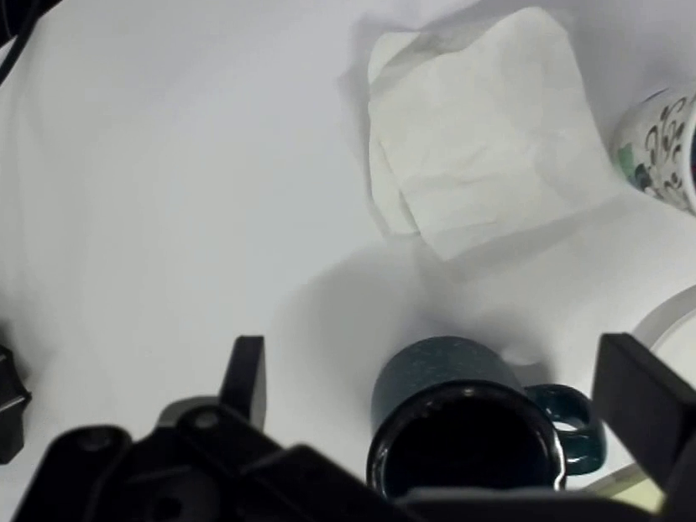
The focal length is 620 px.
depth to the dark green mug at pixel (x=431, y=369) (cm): 34
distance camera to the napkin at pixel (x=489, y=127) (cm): 37
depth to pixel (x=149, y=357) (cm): 41
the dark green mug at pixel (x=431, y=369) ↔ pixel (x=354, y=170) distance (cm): 13
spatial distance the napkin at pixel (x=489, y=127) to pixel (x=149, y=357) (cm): 26
